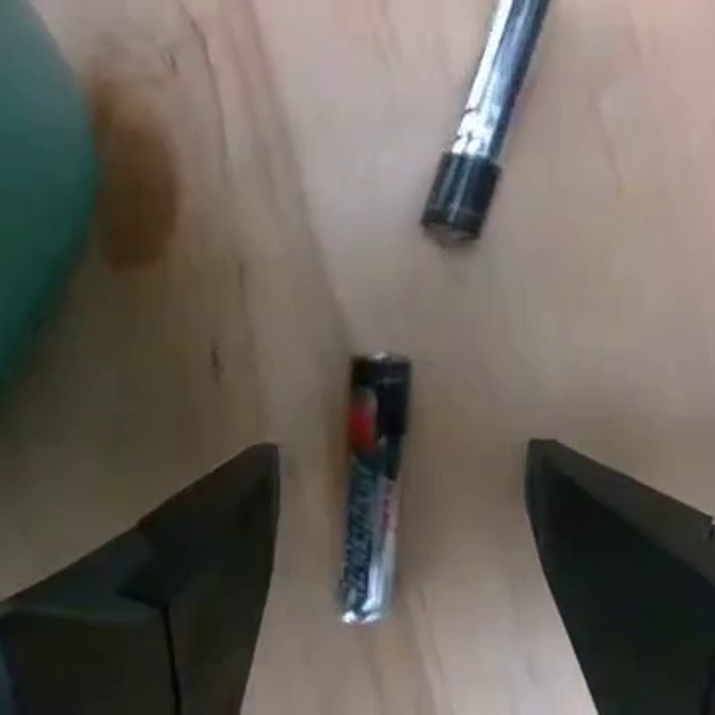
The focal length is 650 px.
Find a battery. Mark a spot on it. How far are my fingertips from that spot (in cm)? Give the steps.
Where the fingertips would meet: pixel (413, 476), depth ~ 11.0 cm
Battery: pixel (378, 370), depth ~ 10.5 cm
Forward = object depth - fingertip depth = 10.5 - 11.0 = -0.5 cm
Right of the fingertips ~ -0.6 cm
Down from the fingertips ~ -1.8 cm
Straight-line distance = sqrt(forward**2 + right**2 + down**2) = sqrt((-0.5)**2 + (-0.6)**2 + (-1.8)**2) = 2.0 cm
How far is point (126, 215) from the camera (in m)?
0.112
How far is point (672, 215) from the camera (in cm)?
10.5
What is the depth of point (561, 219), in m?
0.106
